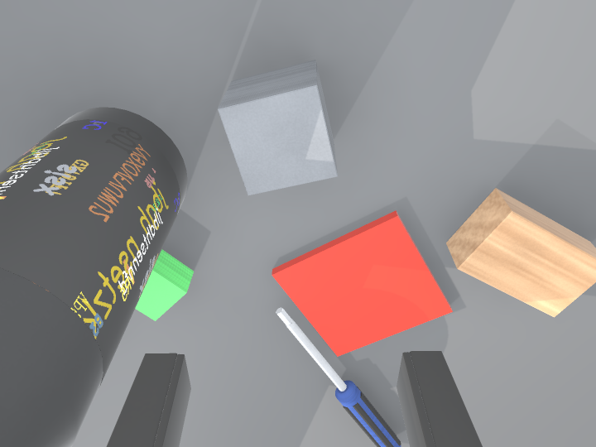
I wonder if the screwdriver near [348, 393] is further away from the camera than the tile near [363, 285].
Yes.
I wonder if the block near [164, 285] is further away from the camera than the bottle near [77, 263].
Yes.
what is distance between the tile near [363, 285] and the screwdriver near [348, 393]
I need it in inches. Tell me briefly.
The tile near [363, 285] and the screwdriver near [348, 393] are 3.1 inches apart.
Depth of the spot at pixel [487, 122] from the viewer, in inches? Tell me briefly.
The spot at pixel [487, 122] appears at a camera distance of 7.8 inches.
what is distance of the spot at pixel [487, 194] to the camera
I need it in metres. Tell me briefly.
In this image, the depth of the spot at pixel [487, 194] is roughly 0.217 metres.
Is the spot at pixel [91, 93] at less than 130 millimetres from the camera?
No.
